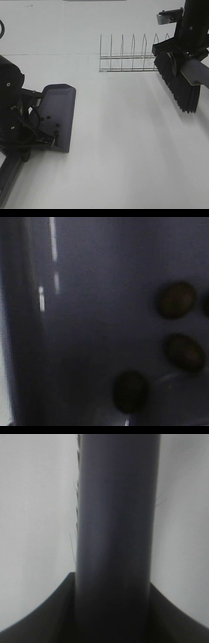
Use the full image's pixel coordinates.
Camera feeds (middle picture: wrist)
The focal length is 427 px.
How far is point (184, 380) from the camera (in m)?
0.121
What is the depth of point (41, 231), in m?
0.113
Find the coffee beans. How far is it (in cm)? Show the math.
Location: (181, 301)
Endpoints: (157, 309), (195, 290)
Apparent span = √((195 − 157)² + (309 − 290)²) = 42 px
Physical span ≈ 1.1 cm
Distance from the camera = focal length × physical span / apparent span = 427 × 1.1 / 42 = 11.2 cm
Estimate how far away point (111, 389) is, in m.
0.123
